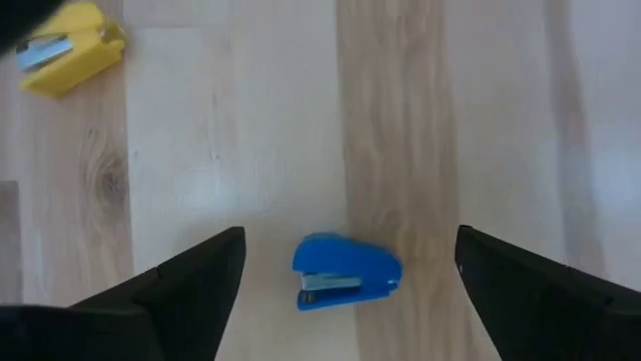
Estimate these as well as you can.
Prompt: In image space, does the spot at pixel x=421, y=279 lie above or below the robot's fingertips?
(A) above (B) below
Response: B

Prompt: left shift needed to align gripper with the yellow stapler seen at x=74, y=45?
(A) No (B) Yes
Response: B

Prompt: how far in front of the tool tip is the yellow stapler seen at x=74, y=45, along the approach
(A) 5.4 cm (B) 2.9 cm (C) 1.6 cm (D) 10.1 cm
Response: B

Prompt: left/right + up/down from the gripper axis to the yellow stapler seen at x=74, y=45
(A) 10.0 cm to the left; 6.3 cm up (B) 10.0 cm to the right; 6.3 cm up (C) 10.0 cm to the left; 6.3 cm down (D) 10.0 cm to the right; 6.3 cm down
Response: A

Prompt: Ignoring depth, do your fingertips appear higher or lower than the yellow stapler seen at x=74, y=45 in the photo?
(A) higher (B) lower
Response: B

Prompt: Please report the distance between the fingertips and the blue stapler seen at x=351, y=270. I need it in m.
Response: 0.012 m

